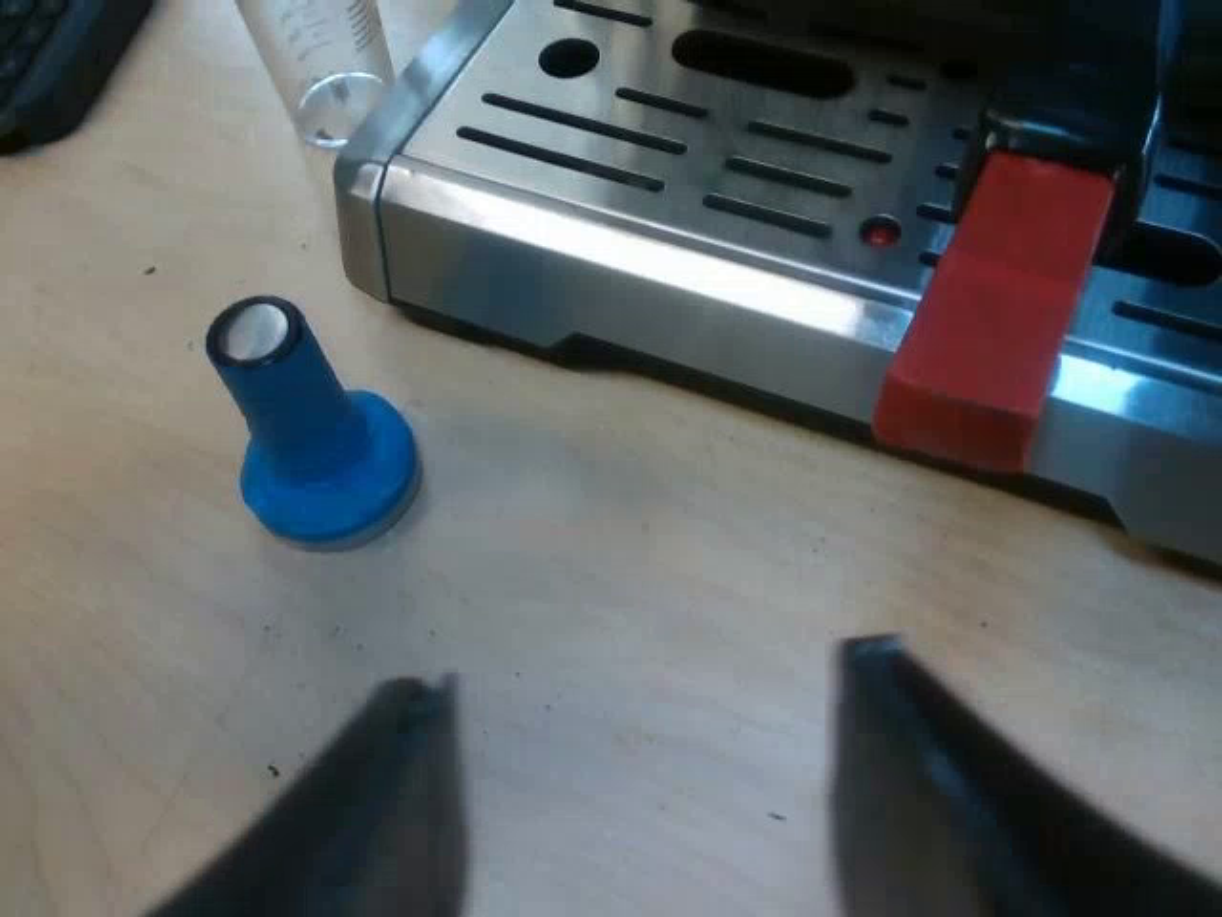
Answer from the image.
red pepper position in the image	No red pepper in this image
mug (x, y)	Not found
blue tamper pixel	(x=314, y=428)
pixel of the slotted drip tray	(x=631, y=180)
